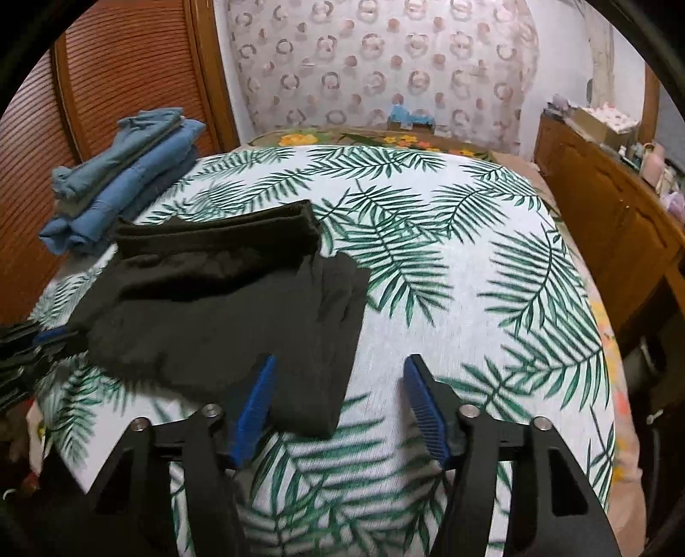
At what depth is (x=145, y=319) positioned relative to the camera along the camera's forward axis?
15.5 cm

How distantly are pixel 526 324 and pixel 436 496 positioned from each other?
123 mm

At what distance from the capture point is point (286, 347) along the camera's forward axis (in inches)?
5.74

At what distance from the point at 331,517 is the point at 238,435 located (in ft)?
0.24

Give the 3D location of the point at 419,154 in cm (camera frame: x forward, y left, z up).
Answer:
(31.1, -10.3, 19.1)

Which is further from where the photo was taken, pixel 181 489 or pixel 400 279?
pixel 400 279

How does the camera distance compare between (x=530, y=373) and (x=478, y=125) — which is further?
(x=478, y=125)

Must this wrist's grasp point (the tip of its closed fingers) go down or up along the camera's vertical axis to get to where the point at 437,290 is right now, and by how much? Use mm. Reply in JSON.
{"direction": "up", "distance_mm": 44}

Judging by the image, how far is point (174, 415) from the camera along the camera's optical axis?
13.4 centimetres

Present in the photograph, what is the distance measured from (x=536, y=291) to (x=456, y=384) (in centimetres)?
10.4

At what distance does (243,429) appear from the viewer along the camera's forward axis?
0.242ft

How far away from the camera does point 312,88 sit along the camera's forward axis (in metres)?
1.50

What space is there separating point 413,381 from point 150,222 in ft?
1.21

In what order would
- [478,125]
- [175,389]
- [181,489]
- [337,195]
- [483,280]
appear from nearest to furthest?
[181,489] < [175,389] < [483,280] < [337,195] < [478,125]

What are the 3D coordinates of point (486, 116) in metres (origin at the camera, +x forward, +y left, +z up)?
(1.324, -0.978, 1.227)

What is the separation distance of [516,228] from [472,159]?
0.509 feet

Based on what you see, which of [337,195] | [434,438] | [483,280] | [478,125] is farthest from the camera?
[478,125]

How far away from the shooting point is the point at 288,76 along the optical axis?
1427 millimetres

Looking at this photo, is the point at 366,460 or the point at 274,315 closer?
the point at 366,460

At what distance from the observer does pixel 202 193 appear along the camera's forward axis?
0.32m

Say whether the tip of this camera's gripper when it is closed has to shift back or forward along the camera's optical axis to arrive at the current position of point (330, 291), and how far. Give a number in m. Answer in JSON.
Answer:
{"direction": "forward", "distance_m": 0.043}

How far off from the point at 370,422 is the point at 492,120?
201.0 cm

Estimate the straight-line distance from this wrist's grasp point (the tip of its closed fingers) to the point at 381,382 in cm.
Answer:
2.6

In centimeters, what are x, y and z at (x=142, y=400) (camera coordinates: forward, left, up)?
(13.9, 13.0, -6.5)

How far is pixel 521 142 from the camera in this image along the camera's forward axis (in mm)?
1348

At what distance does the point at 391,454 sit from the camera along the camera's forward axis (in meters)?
0.12

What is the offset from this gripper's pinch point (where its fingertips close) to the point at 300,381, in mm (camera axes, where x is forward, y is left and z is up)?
(6, 21, -4)
